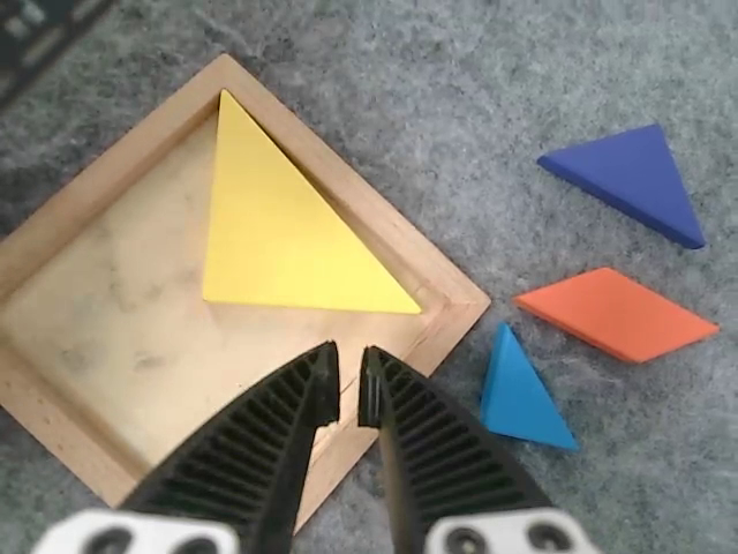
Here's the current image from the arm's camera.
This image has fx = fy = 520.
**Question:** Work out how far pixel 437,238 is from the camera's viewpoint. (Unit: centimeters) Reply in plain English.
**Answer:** Pixel 437,238 appears at a camera distance of 18.1 centimetres.

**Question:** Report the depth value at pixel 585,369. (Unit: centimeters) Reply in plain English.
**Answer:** The camera's distance to pixel 585,369 comes out to 18.0 centimetres.

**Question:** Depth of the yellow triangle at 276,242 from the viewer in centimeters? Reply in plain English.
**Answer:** The camera depth at the yellow triangle at 276,242 is 16.3 centimetres.

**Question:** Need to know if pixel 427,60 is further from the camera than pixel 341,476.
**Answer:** Yes.

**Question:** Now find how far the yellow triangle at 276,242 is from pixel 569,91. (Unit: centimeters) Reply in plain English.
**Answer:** The actual distance between pixel 569,91 and the yellow triangle at 276,242 is close to 12.6 centimetres.

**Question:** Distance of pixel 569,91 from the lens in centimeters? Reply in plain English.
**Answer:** Measured from the camera, pixel 569,91 is 19.9 centimetres away.

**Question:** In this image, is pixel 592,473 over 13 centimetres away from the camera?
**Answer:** Yes.

